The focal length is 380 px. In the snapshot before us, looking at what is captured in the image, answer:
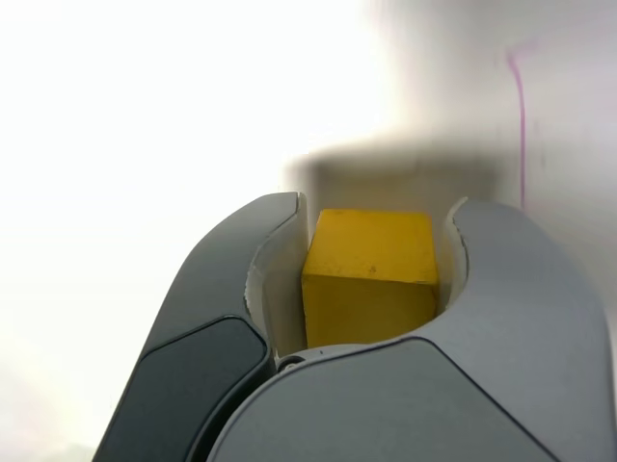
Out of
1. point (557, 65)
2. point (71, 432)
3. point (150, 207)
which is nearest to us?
point (557, 65)

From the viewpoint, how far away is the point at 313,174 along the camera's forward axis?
16.1 centimetres

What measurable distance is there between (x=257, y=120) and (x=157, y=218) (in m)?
0.078

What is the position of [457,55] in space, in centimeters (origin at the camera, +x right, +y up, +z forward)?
(5.2, 6.0, 12.7)

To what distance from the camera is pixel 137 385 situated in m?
0.064

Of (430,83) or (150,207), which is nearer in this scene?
(430,83)

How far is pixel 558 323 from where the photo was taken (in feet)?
0.201

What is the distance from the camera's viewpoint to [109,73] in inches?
6.00

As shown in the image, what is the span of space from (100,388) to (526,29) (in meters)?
0.351

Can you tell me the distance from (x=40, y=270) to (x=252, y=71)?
0.190 m

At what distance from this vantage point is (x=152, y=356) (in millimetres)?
69

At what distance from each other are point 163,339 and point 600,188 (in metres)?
0.160

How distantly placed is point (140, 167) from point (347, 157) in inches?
3.81

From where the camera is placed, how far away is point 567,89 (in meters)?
0.126

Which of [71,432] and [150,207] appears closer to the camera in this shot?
[150,207]

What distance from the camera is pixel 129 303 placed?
0.232 metres

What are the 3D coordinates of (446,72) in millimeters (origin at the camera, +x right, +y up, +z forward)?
(49, 55, 130)

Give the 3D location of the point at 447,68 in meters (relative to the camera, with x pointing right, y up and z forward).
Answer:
(0.049, 0.056, 0.129)

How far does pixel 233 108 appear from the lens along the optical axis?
15.1 centimetres

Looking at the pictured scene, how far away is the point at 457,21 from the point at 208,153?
0.107 meters

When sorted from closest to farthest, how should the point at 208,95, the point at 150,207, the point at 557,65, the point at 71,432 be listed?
the point at 557,65, the point at 208,95, the point at 150,207, the point at 71,432

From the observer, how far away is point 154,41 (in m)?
0.142
